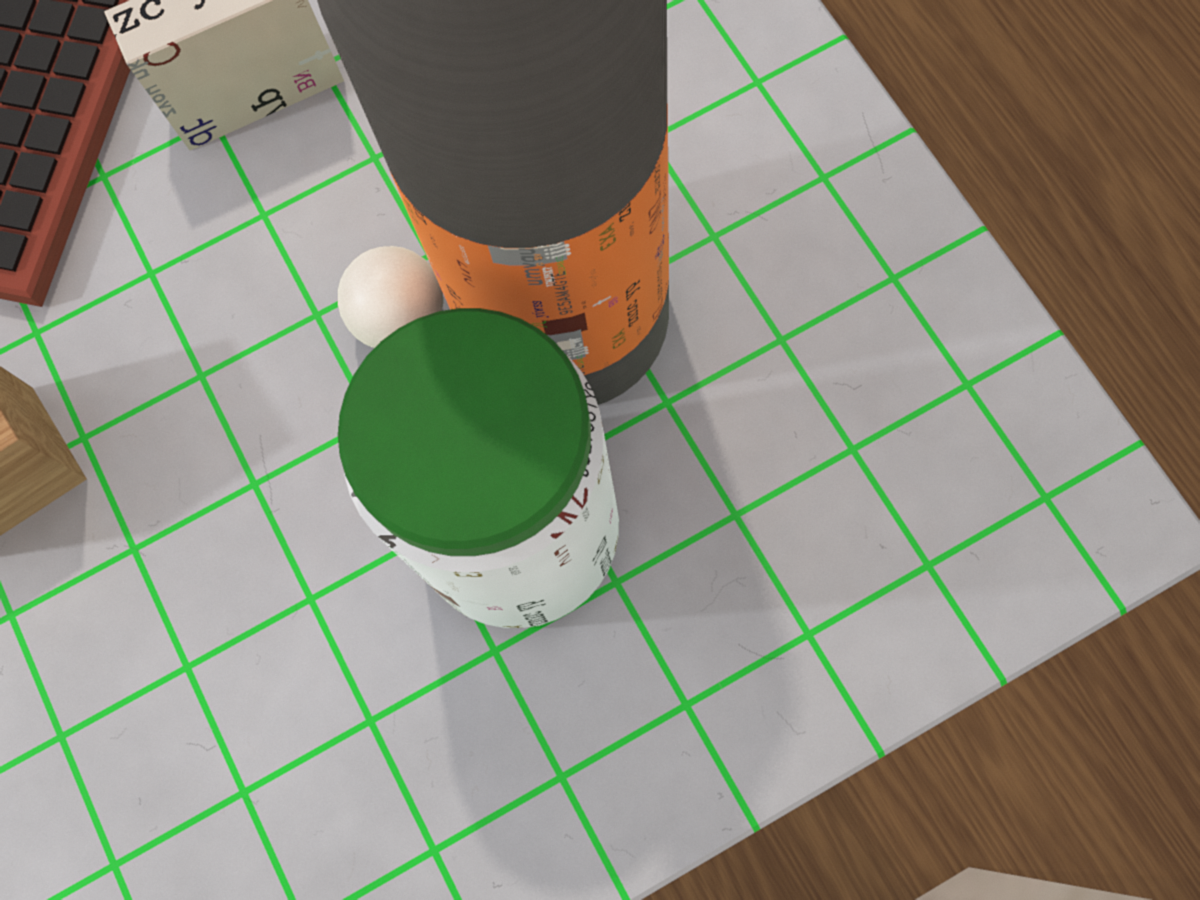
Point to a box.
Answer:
(223, 59)

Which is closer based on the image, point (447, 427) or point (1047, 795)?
point (447, 427)

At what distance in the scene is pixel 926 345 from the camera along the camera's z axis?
0.516 m

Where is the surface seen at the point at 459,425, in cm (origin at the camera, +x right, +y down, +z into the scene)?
(-4.1, -0.7, 36.6)

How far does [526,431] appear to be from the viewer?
36.4 cm

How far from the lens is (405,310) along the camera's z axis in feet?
1.619

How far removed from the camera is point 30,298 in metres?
0.532

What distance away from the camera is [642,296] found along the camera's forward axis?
1.454 feet

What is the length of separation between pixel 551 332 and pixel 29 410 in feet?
0.746

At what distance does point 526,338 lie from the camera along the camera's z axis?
14.66 inches

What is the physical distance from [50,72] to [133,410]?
0.164m

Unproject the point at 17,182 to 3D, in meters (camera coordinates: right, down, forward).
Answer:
(-0.254, -0.116, 0.542)

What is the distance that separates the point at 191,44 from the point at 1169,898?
4.162 feet

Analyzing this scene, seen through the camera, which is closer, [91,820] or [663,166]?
[663,166]

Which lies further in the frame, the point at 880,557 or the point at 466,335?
the point at 880,557

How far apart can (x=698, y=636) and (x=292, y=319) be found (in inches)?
8.63

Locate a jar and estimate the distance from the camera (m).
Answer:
(482, 465), 0.362 m

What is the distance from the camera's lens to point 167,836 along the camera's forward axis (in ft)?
1.566

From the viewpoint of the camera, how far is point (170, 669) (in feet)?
1.625
